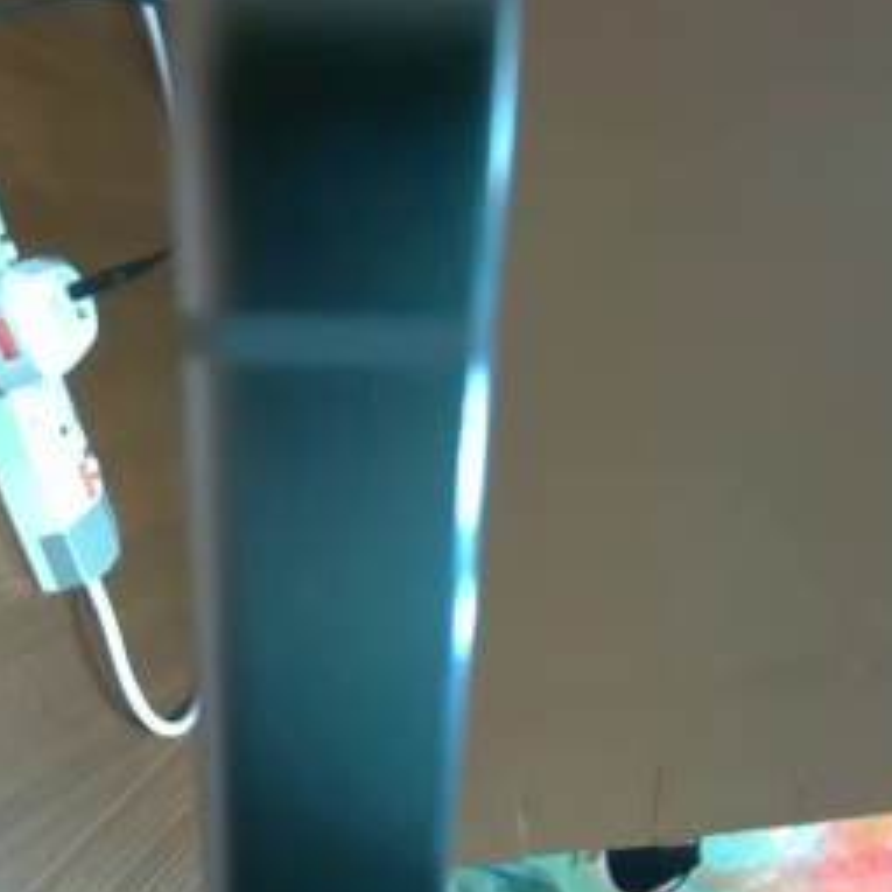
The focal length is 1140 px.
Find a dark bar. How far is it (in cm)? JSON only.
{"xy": [341, 508], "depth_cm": 4.9}
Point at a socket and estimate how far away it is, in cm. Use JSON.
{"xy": [47, 435], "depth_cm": 52.7}
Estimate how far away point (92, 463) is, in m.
0.558
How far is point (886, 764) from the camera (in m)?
0.902
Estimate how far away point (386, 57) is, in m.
0.044
